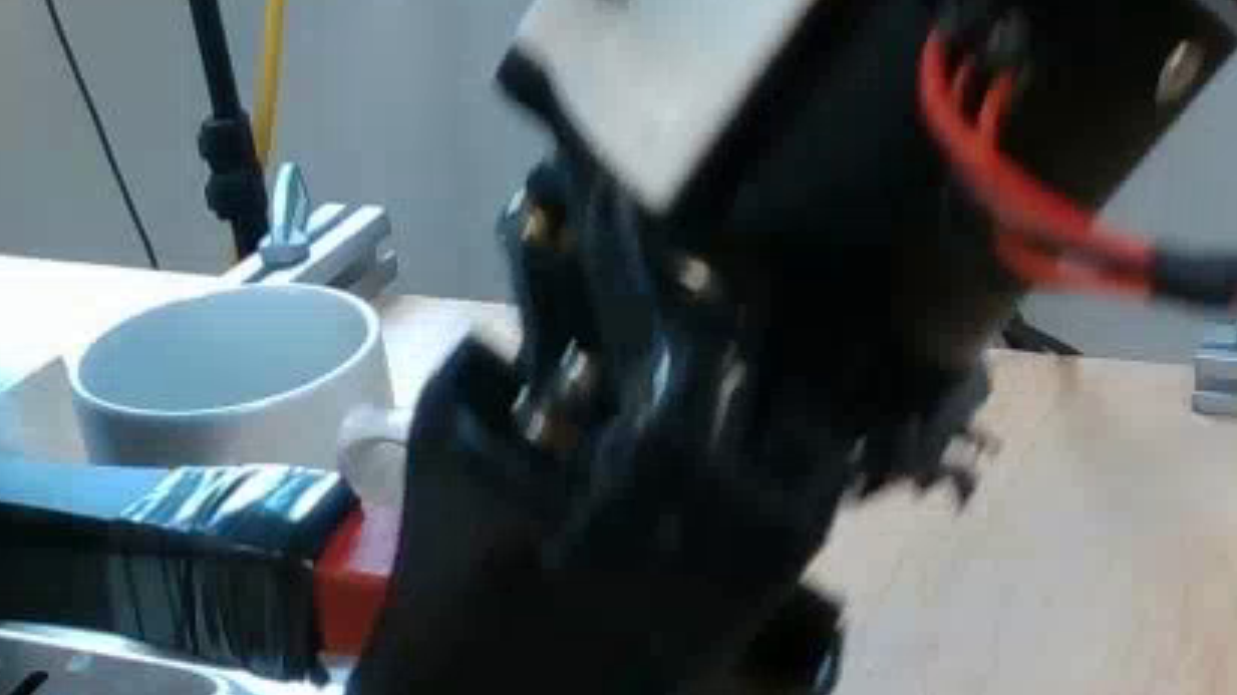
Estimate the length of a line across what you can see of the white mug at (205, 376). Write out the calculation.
Actual size ~ 8.2 cm
Endpoints: (70, 376), (386, 376)
Size in pixels = 386 - 70 = 316 px
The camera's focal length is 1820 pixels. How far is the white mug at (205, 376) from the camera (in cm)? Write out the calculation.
Distance = focal length * actual size / size in pixels = 1820 * 8.2 / 316 = 47.2 cm
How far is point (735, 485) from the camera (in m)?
0.203
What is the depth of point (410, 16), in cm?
127.2
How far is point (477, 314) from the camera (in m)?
0.713
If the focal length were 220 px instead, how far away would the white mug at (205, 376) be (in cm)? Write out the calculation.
Distance = focal length * actual size / size in pixels = 220 * 8.2 / 316 = 5.7 cm
